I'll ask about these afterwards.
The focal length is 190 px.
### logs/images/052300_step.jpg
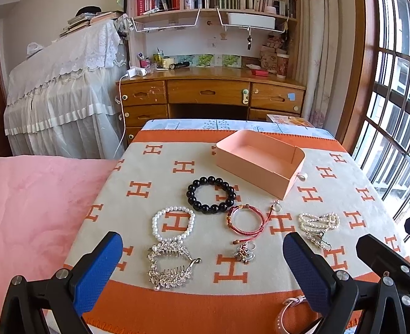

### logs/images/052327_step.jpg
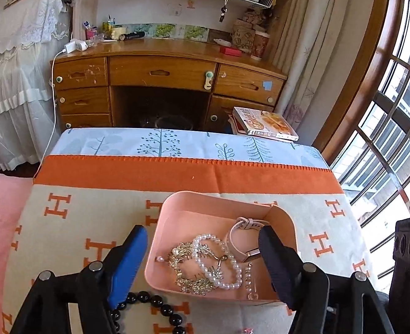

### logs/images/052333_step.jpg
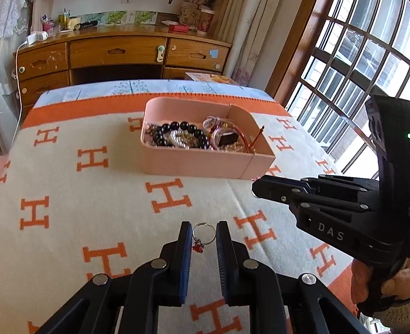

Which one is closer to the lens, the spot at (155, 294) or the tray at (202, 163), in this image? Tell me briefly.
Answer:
The spot at (155, 294), I think.
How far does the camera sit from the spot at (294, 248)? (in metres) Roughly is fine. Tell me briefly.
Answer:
Looks like 0.21 m.
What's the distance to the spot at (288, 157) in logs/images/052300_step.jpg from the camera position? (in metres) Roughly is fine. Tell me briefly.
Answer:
Maybe 0.42 m.
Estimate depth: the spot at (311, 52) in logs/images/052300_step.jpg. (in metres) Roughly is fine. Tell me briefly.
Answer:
Roughly 0.82 m from the viewpoint.
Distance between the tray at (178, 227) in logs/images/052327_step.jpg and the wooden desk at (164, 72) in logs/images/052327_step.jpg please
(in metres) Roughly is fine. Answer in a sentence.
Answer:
They're about 0.74 m apart.
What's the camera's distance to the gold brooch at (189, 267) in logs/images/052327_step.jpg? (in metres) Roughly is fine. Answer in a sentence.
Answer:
It's about 0.21 m away.
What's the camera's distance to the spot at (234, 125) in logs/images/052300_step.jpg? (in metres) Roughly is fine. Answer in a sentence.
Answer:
It's 0.60 m away.
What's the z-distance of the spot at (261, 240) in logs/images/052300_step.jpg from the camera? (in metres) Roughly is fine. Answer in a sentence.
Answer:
That's 0.27 m.
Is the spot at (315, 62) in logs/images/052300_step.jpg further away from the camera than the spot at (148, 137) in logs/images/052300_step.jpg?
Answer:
yes
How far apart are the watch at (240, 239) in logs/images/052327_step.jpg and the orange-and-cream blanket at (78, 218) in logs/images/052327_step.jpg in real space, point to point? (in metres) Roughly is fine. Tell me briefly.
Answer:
roughly 0.24 m
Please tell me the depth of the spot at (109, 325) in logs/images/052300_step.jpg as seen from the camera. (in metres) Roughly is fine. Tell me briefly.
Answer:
Maybe 0.16 m.
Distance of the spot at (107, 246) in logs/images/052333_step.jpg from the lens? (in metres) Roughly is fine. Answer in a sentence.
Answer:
Its depth is about 0.16 m.
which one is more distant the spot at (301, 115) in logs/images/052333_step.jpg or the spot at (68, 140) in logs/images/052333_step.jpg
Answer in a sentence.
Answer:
The farther one is the spot at (301, 115) in logs/images/052333_step.jpg.
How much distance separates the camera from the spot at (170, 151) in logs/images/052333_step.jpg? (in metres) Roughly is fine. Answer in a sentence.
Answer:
I'd estimate 0.21 m.
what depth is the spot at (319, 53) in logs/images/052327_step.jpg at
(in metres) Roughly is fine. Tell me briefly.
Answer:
0.65 m, roughly.
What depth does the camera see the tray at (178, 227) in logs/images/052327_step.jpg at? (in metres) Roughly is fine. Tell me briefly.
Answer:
0.25 m.
